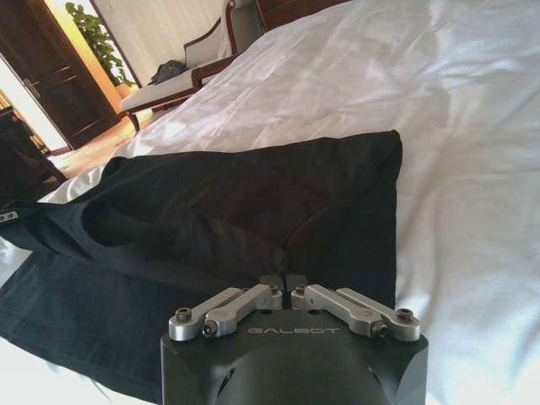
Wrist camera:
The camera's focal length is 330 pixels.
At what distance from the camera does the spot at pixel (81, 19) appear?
That's 4.65 m.
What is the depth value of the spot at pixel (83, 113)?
4.57 m or so.
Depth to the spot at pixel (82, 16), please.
4.63 m.
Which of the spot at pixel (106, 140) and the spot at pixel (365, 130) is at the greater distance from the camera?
The spot at pixel (106, 140) is further away.
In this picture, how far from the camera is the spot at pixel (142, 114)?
Maybe 4.34 m.
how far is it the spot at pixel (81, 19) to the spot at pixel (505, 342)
Around 5.90 m, point to point.
